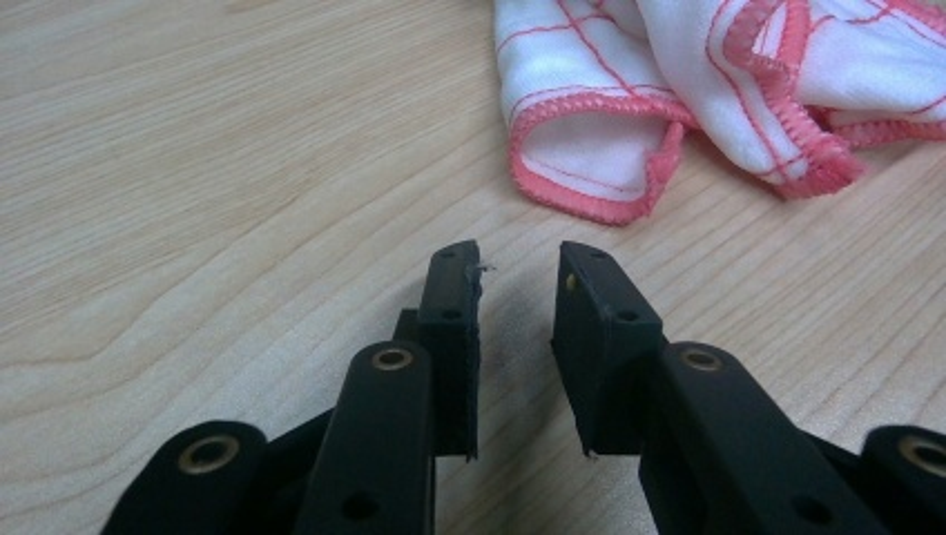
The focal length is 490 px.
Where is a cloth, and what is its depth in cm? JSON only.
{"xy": [806, 81], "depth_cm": 12.8}
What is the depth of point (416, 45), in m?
0.16
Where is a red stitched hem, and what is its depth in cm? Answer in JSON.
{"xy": [612, 212], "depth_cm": 12.3}
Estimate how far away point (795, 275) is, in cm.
11.7
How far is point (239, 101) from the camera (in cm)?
15.0
